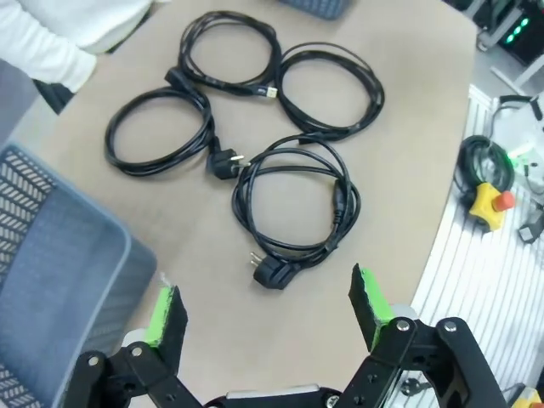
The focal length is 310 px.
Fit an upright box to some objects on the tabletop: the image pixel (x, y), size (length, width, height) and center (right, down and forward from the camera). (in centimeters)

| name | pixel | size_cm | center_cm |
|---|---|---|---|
| coiled black cable | [282, 261] | [17.3, 16.0, 3.0] | [3.6, 0.0, 37.9] |
| coiled black cable | [204, 137] | [15.2, 13.6, 1.9] | [-15.5, -10.4, 39.8] |
| coiled black cable | [258, 85] | [17.7, 15.7, 3.0] | [-6.6, -24.3, 44.3] |

